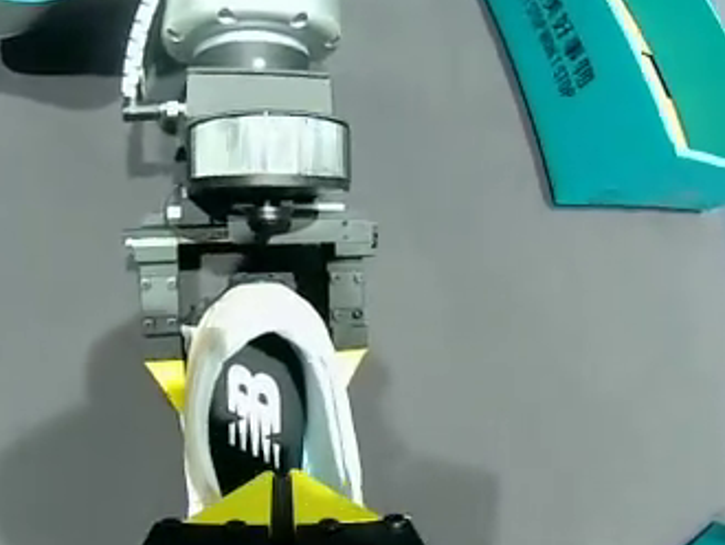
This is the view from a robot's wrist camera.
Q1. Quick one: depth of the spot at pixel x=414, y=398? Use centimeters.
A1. 31.7 cm or so.

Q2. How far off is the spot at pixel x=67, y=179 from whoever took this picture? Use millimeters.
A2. Maybe 267 mm.

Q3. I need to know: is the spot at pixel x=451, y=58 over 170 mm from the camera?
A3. yes

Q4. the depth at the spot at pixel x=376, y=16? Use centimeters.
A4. Close to 37.5 cm.

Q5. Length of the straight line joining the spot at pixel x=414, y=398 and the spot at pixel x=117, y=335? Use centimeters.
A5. roughly 20.4 cm

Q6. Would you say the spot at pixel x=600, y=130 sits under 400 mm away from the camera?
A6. yes

